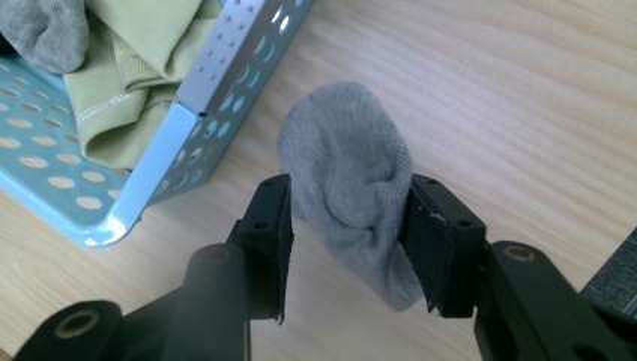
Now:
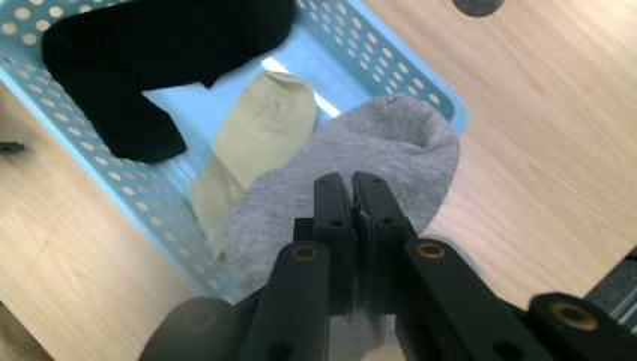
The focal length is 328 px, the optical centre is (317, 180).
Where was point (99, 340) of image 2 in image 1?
[29, 310]
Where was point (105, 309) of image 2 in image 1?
[24, 269]
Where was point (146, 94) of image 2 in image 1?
out of view
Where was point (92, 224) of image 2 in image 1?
out of view
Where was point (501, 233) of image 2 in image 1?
[568, 18]
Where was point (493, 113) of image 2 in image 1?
out of view
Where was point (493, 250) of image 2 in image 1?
[558, 52]
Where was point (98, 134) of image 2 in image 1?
out of view
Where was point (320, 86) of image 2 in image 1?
out of view
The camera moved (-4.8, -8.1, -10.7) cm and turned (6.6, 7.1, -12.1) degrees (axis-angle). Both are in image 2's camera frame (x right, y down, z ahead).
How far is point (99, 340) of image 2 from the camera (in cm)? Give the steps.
Match in image 1: (29, 310)
Lens distortion: small
Without the rotation = (29, 310) rotated by (-6.6, -7.1, 12.1) degrees = (-100, 296)
Disparity in x = -100 - 99 = -199 px
Pixels from centre = -100 - 317 = -417 px
Depth = (focal length * move right - pixels from centre * move ahead) / disparity = (328 * (-4.8) - (-417) * (-10.7)) / (-199) = (-1574.4 - 4461.9) / (-199) = -6036.3 / (-199) = 30.3 cm
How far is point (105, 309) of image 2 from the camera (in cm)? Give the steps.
Match in image 1: (24, 269)
Lens distortion: small
Without the rotation = (24, 269) rotated by (-6.6, -7.1, 12.1) degrees = (-89, 246)
Disparity in x = -89 - 105 = -194 px
Pixels from centre = -89 - 317 = -406 px
Depth = (focal length * move right - pixels from centre * move ahead) / disparity = (328 * (-4.8) - (-406) * (-10.7)) / (-194) = (-1574.4 - 4344.2) / (-194) = -5918.6 / (-194) = 30.5 cm
